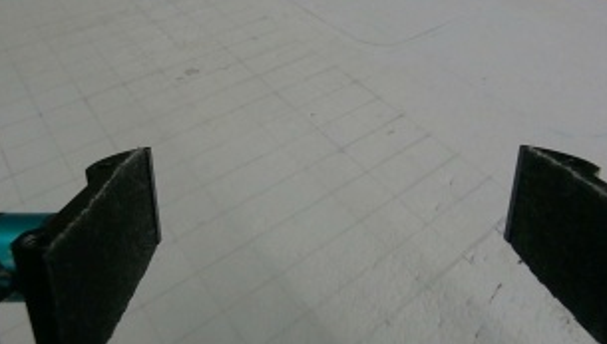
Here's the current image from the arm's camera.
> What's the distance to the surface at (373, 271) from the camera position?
I'd say 0.180 m.
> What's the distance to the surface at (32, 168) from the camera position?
I'd say 0.205 m.
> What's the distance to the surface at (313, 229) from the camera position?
I'd say 0.192 m.
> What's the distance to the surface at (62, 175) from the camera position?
I'd say 0.203 m.
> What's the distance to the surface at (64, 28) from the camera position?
I'd say 0.291 m.
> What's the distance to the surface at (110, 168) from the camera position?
I'd say 0.084 m.
